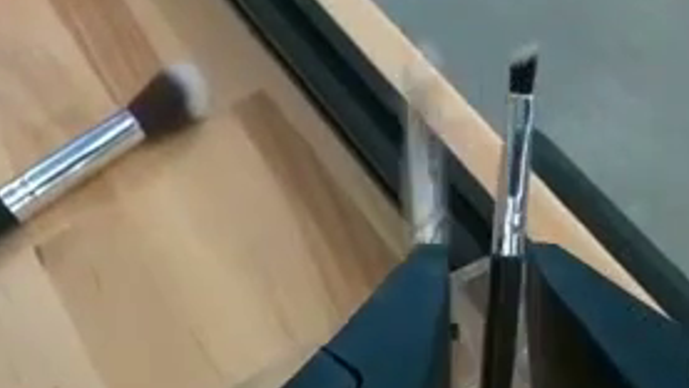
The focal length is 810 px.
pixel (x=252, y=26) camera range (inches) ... 11.4
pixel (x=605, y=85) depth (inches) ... 50.0
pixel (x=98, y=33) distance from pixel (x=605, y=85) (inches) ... 43.5
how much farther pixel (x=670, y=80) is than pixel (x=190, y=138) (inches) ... 39.1
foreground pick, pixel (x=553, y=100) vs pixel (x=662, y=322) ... pixel (x=662, y=322)
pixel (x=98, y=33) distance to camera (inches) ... 11.6
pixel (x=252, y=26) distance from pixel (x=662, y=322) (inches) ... 9.1
